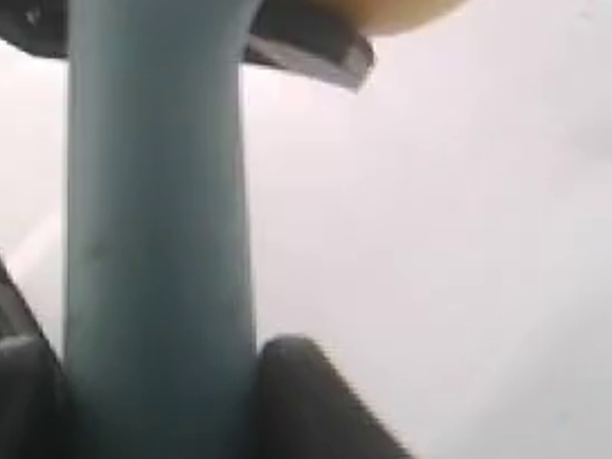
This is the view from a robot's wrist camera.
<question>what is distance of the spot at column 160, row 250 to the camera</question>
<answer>0.105 m</answer>
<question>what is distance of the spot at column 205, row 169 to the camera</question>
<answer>0.108 m</answer>
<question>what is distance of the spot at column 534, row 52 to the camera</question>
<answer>0.462 m</answer>
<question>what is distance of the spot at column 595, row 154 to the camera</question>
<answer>0.429 m</answer>
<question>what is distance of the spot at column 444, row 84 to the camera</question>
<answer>0.480 m</answer>
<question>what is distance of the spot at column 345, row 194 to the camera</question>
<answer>0.484 m</answer>
